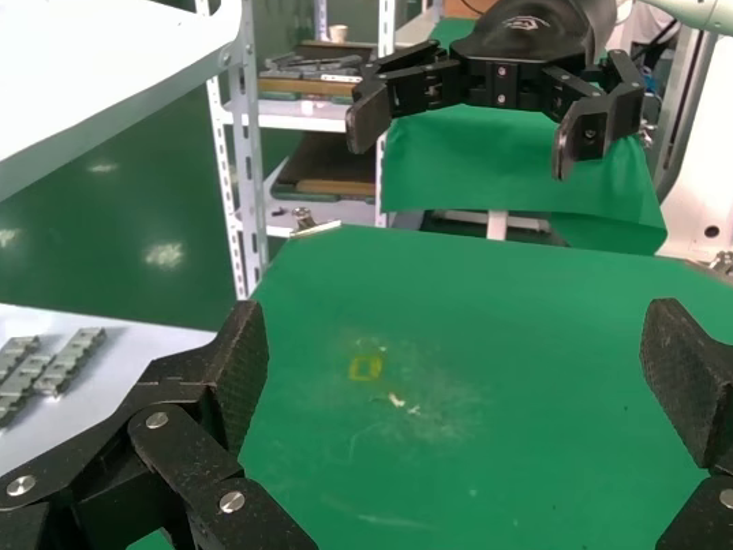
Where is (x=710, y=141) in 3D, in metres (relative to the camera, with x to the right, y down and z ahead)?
(0.954, -0.371, 1.573)

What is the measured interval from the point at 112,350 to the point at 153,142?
266.7 centimetres

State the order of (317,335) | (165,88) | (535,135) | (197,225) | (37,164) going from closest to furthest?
(37,164) < (165,88) < (317,335) < (535,135) < (197,225)

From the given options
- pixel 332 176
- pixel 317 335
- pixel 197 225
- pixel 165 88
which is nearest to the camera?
pixel 165 88

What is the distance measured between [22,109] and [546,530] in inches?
19.42

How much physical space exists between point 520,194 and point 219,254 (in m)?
1.313

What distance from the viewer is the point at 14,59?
510 mm

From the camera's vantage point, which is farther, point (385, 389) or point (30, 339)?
point (30, 339)

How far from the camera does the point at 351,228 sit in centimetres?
84.3

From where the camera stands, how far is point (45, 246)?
7.769ft

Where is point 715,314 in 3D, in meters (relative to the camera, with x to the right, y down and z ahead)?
(0.422, 0.048, 0.684)

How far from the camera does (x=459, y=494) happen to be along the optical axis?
0.479m

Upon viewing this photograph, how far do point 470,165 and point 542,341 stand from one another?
0.864 m

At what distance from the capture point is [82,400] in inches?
28.48

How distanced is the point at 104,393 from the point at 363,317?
1.082 feet

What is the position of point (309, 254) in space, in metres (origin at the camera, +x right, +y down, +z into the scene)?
(-0.073, -0.026, 0.781)

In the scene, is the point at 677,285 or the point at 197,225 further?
the point at 197,225

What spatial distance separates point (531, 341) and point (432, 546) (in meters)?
0.271

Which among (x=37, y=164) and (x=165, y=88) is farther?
(x=165, y=88)

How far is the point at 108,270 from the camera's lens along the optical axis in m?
2.238

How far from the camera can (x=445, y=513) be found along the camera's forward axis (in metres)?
0.465

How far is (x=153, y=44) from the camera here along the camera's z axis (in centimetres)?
54.4

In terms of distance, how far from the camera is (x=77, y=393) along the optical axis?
0.732m
